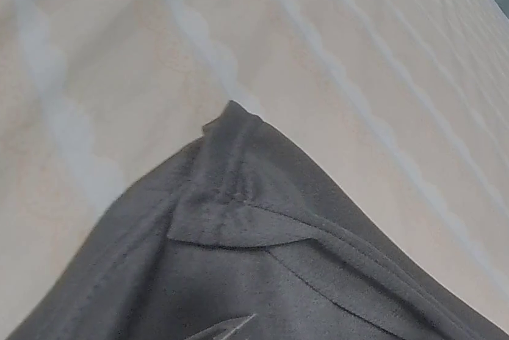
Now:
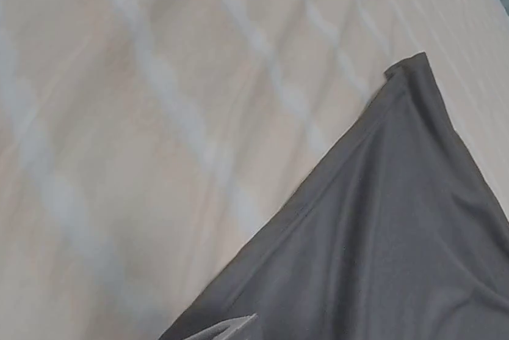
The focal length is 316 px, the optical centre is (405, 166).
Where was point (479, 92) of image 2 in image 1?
[474, 128]
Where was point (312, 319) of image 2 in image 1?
out of view
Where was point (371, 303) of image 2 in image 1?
out of view
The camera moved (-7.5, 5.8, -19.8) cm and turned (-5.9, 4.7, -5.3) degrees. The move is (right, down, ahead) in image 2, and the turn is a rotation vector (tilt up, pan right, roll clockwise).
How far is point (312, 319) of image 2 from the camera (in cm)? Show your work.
In image 1: out of view, so can't triangulate
Estimated depth ≈ 16.4 cm
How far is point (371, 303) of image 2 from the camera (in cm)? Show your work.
In image 1: out of view, so can't triangulate
Estimated depth ≈ 20.2 cm
